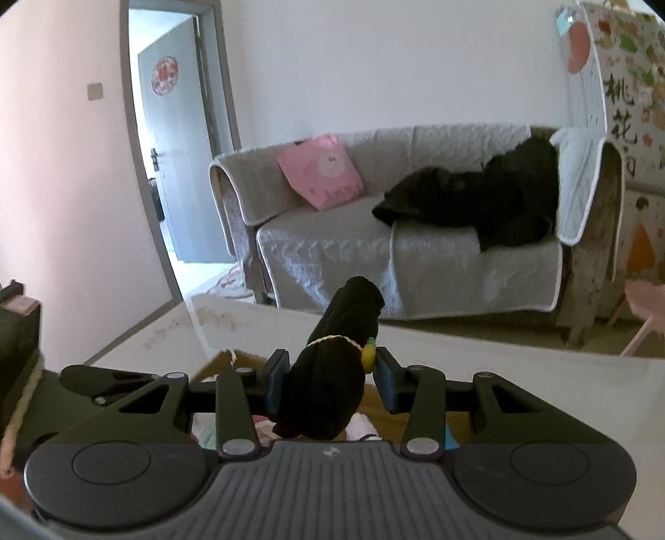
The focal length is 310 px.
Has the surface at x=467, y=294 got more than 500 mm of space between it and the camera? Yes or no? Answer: yes
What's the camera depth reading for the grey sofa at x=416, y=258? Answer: 983 mm
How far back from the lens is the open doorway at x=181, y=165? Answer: 2008 mm
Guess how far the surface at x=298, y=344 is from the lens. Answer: 427 mm
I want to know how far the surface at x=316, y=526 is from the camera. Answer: 36 mm
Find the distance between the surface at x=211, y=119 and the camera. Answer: 1799 mm
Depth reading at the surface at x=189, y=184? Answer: 2050 mm
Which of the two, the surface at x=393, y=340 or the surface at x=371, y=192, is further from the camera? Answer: the surface at x=371, y=192
